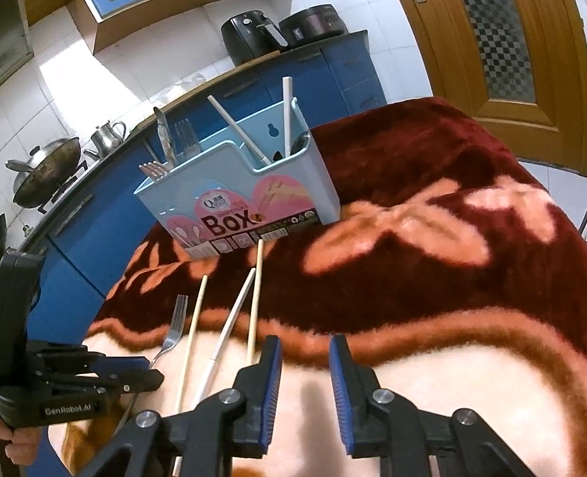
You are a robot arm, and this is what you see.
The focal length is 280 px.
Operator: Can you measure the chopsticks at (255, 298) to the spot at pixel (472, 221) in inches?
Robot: 6.8
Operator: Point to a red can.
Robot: Not found.
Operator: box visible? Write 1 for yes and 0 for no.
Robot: 1
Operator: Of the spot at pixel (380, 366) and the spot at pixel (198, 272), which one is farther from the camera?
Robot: spot at pixel (198, 272)
